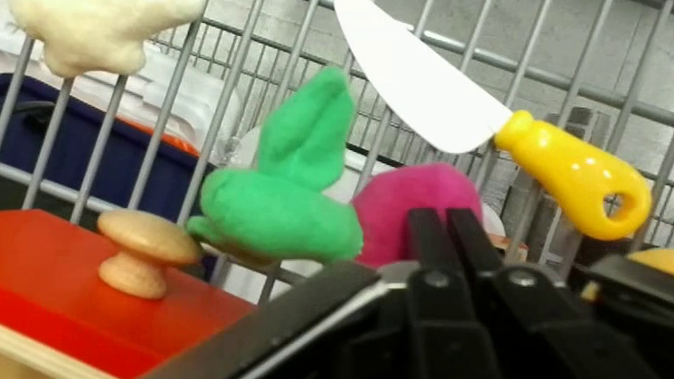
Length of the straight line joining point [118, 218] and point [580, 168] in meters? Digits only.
0.150
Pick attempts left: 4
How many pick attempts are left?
There are 4 pick attempts left.
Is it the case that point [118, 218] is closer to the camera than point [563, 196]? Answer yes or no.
yes
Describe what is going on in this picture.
A dark gripper is up against a pink, rounded soft item, with a green plush item right beside it. A toy knife with a yellow handle, a cream-coloured soft item and a red wooden piece with a round knob are also in view. Behind them is a metal wire grid, with some bins and a grey surface beyond it.
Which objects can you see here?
I can see a green plush item, a pink soft item, a toy knife, a cream-coloured soft item, a red piece with a wooden knob, a wire rack and a dark gripper.
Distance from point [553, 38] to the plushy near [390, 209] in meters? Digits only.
0.850
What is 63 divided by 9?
It's 7.
